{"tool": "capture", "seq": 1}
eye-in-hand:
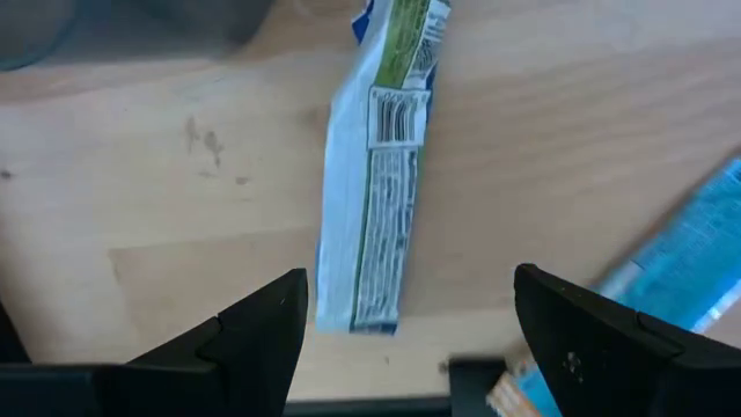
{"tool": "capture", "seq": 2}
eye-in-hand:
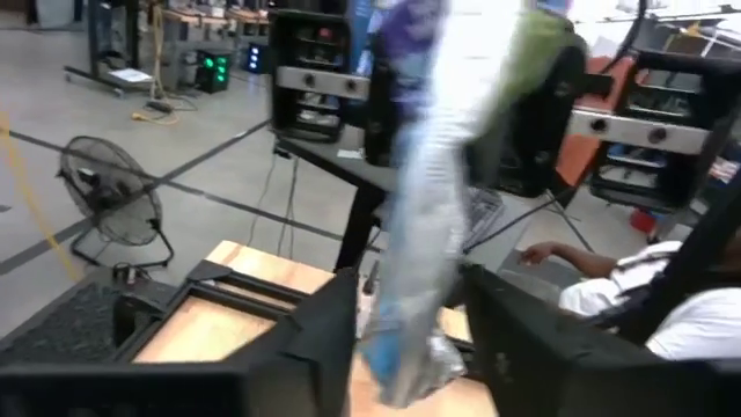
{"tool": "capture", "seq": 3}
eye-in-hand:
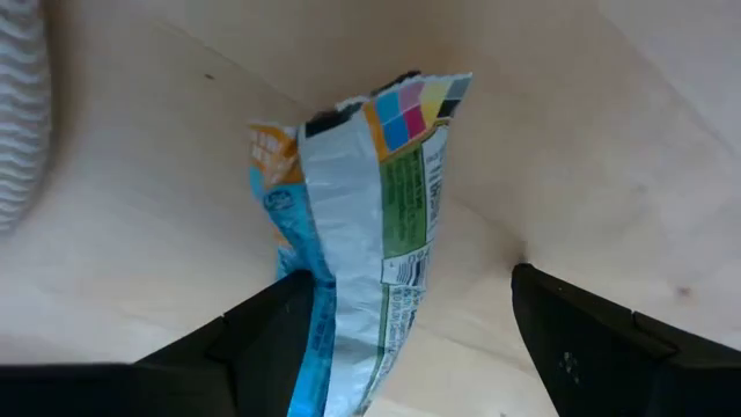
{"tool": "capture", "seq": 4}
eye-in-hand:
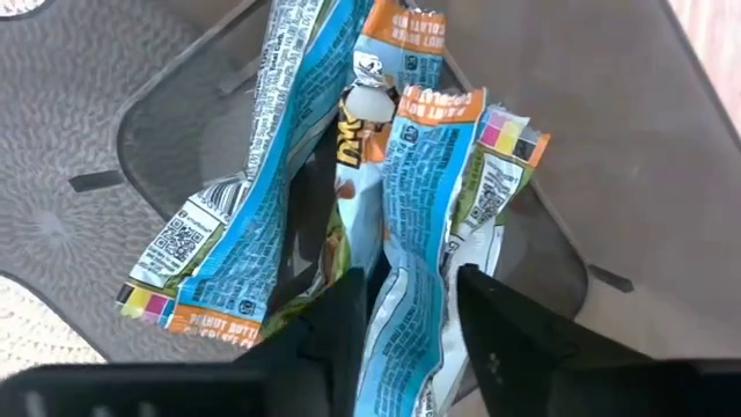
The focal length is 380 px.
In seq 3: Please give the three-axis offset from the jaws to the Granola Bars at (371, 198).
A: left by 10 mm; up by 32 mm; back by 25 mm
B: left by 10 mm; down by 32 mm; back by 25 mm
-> A: left by 10 mm; up by 32 mm; back by 25 mm
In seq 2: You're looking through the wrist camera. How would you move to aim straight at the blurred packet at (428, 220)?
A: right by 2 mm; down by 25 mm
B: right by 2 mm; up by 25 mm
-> B: right by 2 mm; up by 25 mm
